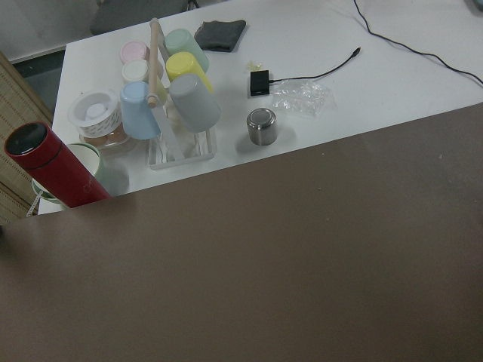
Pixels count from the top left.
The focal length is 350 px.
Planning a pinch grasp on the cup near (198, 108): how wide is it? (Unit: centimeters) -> 6 centimeters
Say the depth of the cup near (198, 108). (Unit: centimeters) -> 61 centimeters
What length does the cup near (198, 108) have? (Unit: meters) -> 0.10 meters
